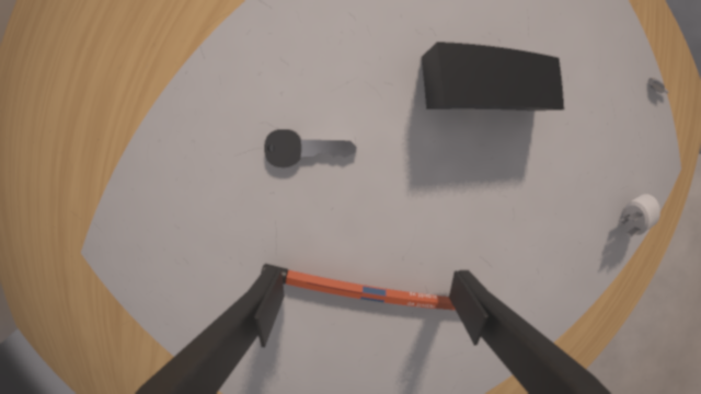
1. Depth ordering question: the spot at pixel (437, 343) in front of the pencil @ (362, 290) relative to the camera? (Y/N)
N
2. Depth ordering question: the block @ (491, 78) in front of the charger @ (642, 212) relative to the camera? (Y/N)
Y
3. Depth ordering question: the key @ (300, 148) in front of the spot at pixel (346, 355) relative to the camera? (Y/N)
Y
